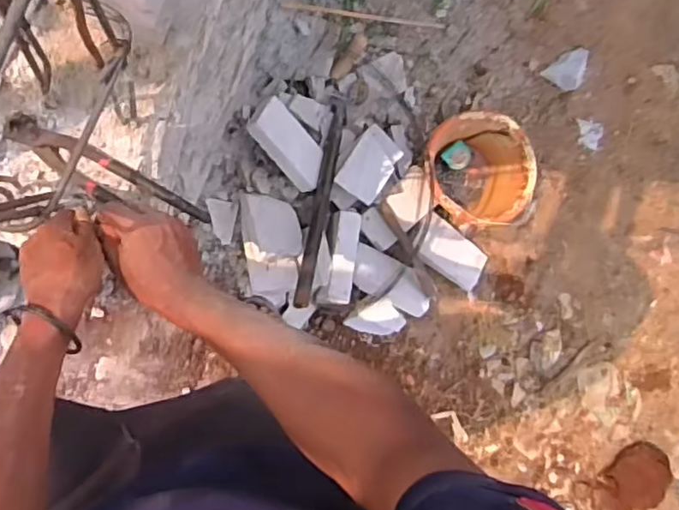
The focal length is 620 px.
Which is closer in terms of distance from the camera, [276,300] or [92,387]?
[92,387]

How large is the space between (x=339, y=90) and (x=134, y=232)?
983 millimetres

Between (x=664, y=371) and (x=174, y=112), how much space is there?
4.890ft

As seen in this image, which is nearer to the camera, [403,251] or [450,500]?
[450,500]

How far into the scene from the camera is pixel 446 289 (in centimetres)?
151.0

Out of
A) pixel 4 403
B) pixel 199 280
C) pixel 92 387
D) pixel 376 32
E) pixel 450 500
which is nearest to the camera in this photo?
pixel 450 500

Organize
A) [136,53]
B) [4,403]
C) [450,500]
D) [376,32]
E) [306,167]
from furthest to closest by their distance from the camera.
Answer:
[376,32], [306,167], [136,53], [4,403], [450,500]

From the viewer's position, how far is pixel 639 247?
156.7cm

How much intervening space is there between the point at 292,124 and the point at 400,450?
976 millimetres

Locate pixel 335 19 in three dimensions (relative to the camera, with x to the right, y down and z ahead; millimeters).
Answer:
(-11, -559, 1420)

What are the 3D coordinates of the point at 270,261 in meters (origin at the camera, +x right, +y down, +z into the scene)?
(-0.147, 0.011, 1.303)

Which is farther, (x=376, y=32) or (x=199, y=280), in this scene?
(x=376, y=32)

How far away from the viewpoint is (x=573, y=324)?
1581mm

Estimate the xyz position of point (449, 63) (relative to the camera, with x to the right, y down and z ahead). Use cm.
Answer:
(28.0, -49.2, 154.1)

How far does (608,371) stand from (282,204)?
0.94 metres

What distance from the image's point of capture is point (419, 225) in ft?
4.60

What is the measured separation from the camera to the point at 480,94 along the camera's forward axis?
1539 mm

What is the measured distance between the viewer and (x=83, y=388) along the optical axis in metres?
1.20

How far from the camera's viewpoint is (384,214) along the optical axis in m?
1.41

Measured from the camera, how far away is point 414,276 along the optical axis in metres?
1.40

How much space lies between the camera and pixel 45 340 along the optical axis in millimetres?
463

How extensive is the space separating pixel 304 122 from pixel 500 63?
0.55 meters

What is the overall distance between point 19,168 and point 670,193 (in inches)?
60.59
